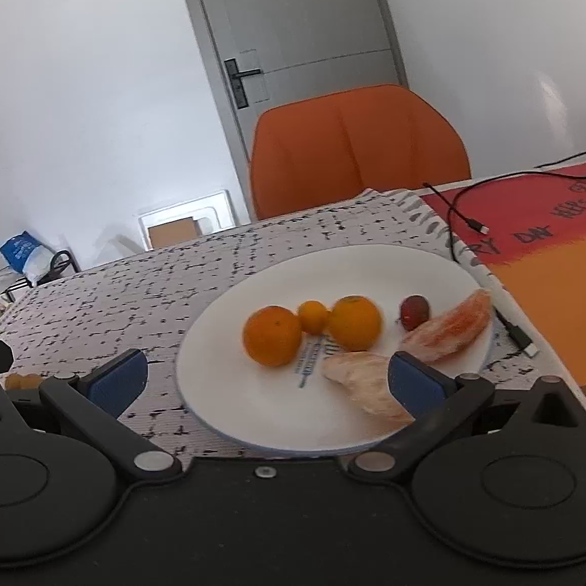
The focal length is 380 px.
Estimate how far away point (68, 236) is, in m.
1.866
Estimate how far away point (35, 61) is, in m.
1.466
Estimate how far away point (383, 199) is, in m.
0.505
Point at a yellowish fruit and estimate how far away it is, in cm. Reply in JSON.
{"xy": [312, 313], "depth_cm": 27.2}
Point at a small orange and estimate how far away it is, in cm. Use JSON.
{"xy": [273, 334], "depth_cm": 24.6}
